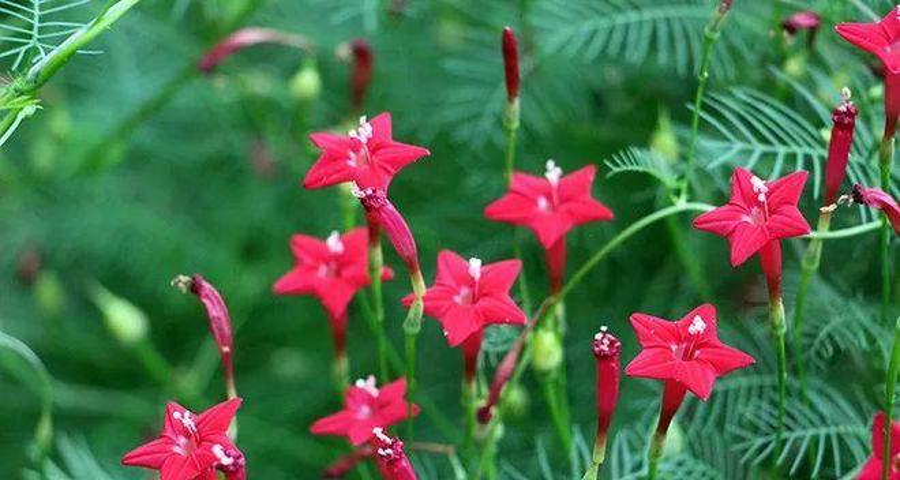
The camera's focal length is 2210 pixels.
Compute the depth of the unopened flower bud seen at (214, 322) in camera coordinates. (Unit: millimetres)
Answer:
420mm, roughly.
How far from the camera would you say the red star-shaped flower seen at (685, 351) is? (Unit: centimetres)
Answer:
I'd say 39.3cm.
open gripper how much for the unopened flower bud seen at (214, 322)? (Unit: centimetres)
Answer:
Somewhere near 0.4cm.
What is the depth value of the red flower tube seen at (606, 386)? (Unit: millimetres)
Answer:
It's roughly 394mm from the lens.
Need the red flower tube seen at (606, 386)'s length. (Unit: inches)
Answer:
Approximately 0.9in.
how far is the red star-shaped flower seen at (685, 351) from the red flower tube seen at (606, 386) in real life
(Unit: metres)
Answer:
The distance is about 0.015m.
